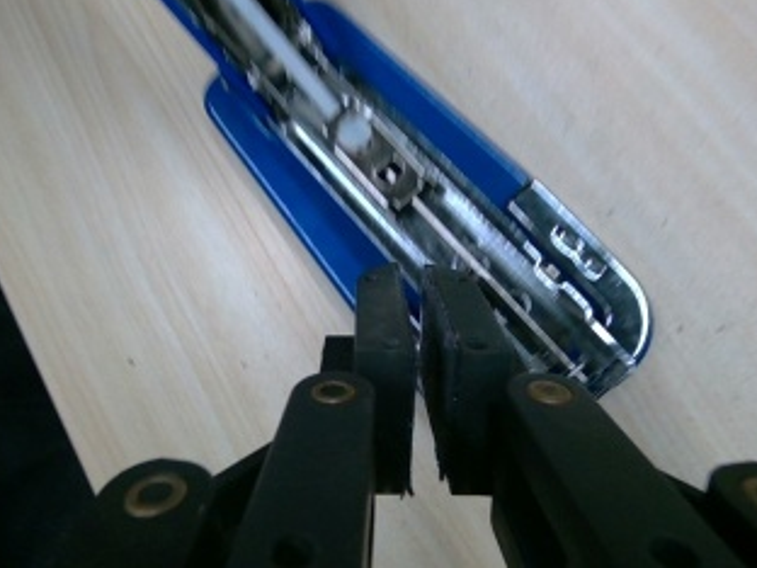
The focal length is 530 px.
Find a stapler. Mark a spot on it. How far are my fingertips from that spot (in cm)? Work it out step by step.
Where the fingertips would meet: pixel (407, 307), depth: about 11.2 cm
Stapler: pixel (394, 188), depth: about 11.8 cm
Forward = object depth - fingertip depth = 11.8 - 11.2 = 0.6 cm
Right of the fingertips: about -0.2 cm
Down from the fingertips: about -2.6 cm
Distance = sqrt(forward^2 + right^2 + down^2) = sqrt(0.6^2 + (-0.2)^2 + (-2.6)^2) = 2.7 cm
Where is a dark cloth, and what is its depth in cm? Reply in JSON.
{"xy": [13, 479], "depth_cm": 18.6}
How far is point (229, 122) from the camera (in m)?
0.155
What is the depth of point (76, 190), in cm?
16.6
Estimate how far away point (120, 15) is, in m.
0.173
